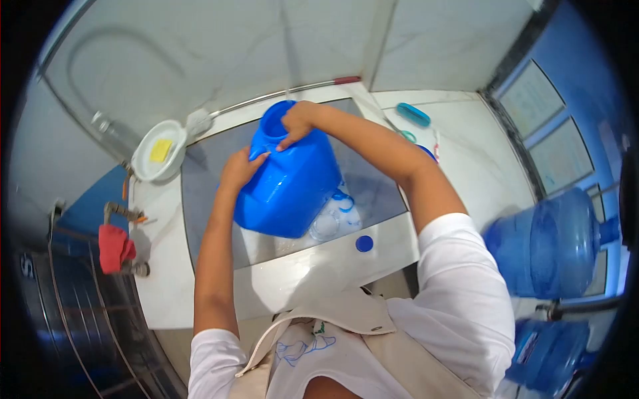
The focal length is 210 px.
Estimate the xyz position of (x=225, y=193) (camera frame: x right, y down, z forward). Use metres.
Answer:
(-0.189, -0.011, 0.359)

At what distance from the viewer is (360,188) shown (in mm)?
913

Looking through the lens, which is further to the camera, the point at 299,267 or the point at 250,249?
the point at 250,249

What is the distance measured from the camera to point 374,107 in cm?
60.1

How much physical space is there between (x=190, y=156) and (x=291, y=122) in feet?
1.319

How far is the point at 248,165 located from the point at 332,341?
356 mm

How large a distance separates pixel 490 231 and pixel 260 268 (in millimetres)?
635

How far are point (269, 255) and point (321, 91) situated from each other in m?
0.684

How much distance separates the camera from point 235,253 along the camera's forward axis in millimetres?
835

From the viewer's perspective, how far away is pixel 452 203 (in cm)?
20.9

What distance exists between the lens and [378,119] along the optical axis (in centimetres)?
58.8

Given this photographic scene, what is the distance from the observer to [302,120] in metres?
0.381

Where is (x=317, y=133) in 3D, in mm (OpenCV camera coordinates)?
(-16, -147, 445)

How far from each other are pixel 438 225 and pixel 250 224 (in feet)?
1.270

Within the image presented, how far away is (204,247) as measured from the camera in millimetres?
304

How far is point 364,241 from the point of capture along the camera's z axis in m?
0.467

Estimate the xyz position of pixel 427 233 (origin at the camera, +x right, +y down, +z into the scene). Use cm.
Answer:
(11.0, 3.7, 19.8)

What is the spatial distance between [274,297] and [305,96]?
585 millimetres

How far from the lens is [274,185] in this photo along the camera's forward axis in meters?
0.462
